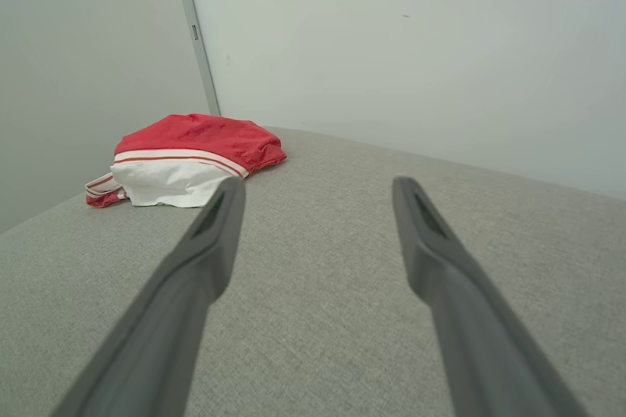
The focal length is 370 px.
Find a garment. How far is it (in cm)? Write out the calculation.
Position in the image: (196, 148)
Opposite edges: (114, 161), (282, 159)
Span in the image = sqrt((282 - 114)^2 + (161 - 159)^2) = 168 px
Real span ≈ 20.0 cm
Depth = focal length * real span / span in the image = 370 * 20.0 / 168 = 44.0 cm
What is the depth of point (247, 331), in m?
0.255
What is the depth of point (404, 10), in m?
0.594
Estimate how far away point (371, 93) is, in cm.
69.7
